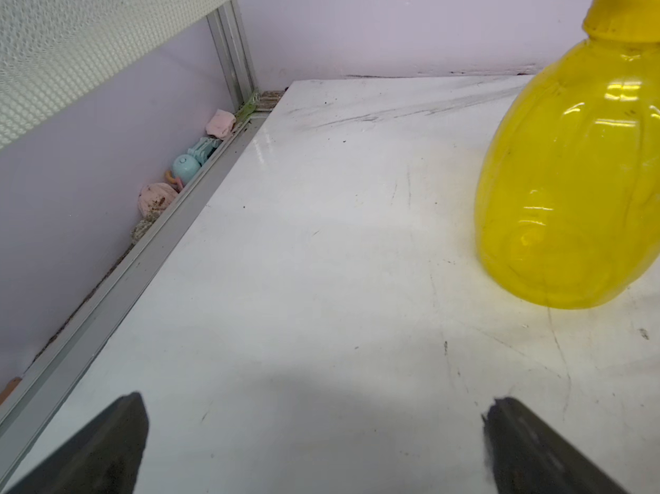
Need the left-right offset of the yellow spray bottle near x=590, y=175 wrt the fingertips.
4.3in right
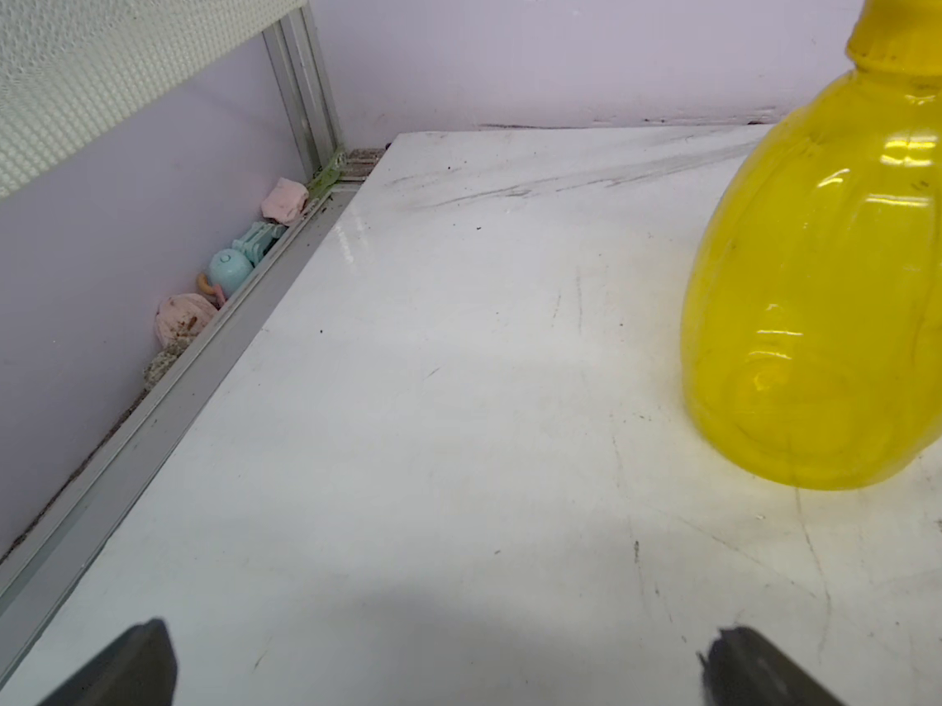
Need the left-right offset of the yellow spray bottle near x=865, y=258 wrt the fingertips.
4.2in right
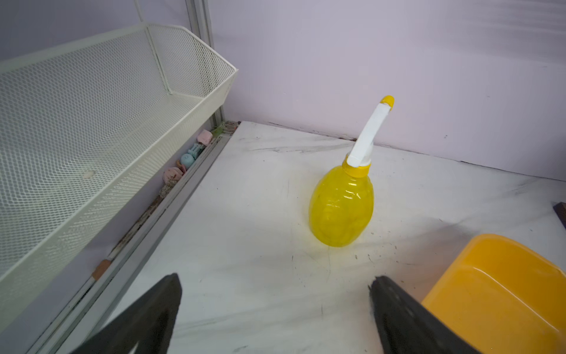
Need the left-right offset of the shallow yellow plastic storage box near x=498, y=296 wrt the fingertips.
11.6in right
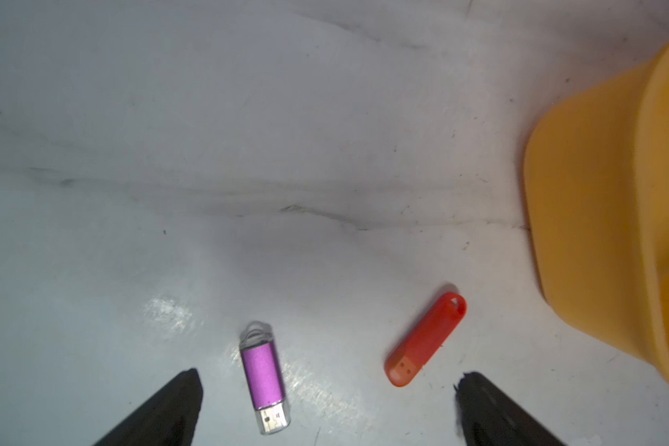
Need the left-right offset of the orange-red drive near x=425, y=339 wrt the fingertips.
2.1in right
